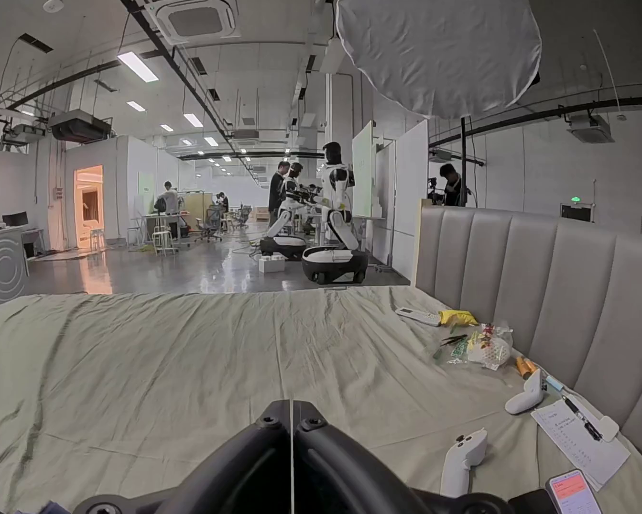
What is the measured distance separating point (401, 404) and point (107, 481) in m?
0.475

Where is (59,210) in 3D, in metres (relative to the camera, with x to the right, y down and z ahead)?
(-6.646, -1.472, 4.726)

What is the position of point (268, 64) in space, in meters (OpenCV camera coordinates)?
(-1.156, -4.880, 5.688)

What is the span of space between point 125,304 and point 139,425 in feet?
2.163

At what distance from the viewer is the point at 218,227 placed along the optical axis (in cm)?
640.8

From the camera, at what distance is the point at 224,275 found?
11.267 ft

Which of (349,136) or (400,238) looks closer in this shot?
(400,238)

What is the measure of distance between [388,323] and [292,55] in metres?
6.908

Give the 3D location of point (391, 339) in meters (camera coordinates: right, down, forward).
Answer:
(0.184, 0.208, 0.662)

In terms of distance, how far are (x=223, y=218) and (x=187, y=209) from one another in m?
0.941

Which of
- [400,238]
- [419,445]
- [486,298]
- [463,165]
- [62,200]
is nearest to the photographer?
[419,445]

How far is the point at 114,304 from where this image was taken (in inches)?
31.43

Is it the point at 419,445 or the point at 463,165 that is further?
the point at 463,165

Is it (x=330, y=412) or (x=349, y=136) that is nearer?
(x=330, y=412)

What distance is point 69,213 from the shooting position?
16.297ft

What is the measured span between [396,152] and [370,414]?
140.49 inches

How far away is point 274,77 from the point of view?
20.214ft

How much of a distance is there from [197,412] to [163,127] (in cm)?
834.7

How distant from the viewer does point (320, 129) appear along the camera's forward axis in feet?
23.088

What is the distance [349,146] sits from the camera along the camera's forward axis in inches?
230.98

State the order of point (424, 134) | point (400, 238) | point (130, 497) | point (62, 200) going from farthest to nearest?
1. point (62, 200)
2. point (400, 238)
3. point (424, 134)
4. point (130, 497)

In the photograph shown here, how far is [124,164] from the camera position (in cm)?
539.7

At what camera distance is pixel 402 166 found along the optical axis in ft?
10.579
